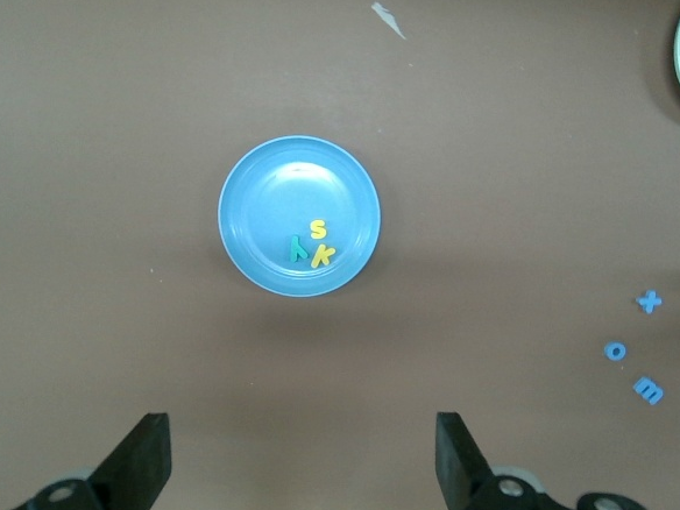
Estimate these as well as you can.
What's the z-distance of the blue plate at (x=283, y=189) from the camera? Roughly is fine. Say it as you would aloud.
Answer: twenty-two inches
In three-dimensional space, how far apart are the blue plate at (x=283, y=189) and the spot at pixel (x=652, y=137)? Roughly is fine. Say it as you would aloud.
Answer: eighteen inches
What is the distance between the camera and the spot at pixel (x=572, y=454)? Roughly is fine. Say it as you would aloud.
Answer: twenty-five inches
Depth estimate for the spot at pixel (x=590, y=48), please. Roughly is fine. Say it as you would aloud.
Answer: twenty-one inches
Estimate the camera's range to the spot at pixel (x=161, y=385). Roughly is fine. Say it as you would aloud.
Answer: twenty-four inches
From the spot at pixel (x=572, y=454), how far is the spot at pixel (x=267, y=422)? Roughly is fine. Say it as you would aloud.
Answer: seventeen inches
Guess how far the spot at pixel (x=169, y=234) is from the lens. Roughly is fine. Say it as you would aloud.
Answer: twenty-three inches
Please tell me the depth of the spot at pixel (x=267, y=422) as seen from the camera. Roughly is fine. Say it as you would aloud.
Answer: twenty-five inches
